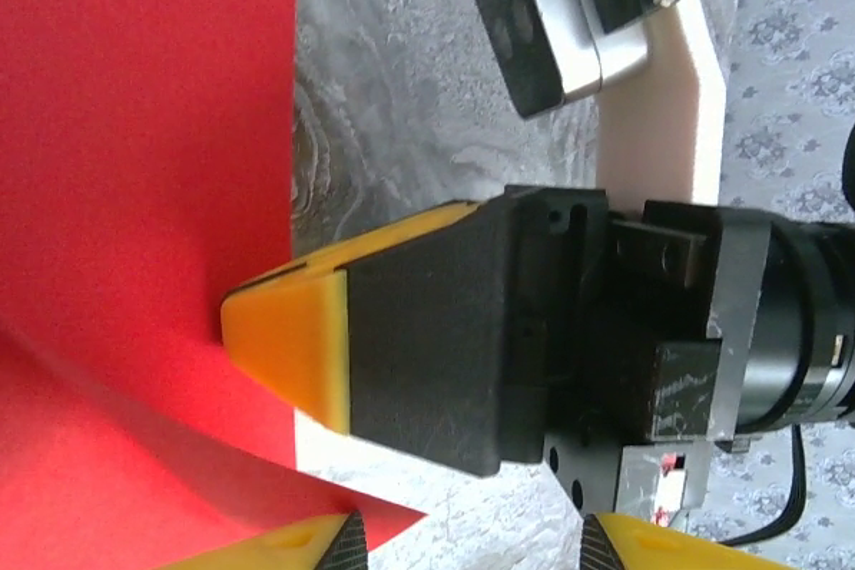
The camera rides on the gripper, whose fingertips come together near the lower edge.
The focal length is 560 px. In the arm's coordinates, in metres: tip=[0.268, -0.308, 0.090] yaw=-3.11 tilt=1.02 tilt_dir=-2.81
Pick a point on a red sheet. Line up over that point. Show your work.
Red sheet: pixel (148, 99)
Spot straight below the gripper: (209, 449)
Gap right in the picture ≈ -0.007 m
Gap up in the picture ≈ 0.077 m
Picture right, in the arm's axes = (cos(yaw), sin(yaw)) = (cos(-3.11), sin(-3.11)) = (-1.000, -0.032)
Picture up, in the arm's axes = (-sin(yaw), cos(yaw)) = (0.032, -1.000)
Move = gap right × picture right + gap up × picture up = -0.007 × (-1.000, -0.032) + 0.077 × (0.032, -1.000) = (0.009, -0.077) m
Goal = tip + move = (0.268, -0.308) + (0.009, -0.077) = (0.277, -0.385) m
Length of the move = √(0.009² + (-0.077)²) = 0.078 m
Lined up before the move (within 0.02 m)? 0.078 ≥ 0.02, so no
